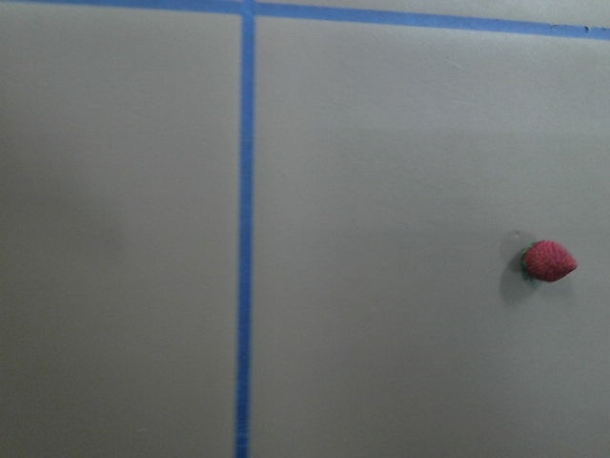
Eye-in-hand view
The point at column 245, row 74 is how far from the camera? The depth is 310 mm.
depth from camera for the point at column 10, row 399 Roughly 289 mm from the viewpoint.
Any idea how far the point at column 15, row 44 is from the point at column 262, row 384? approx 282 mm
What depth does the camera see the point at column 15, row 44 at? About 290 mm from the camera.
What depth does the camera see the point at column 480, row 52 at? 333 mm from the camera.
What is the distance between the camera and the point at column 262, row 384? It's about 311 mm away.
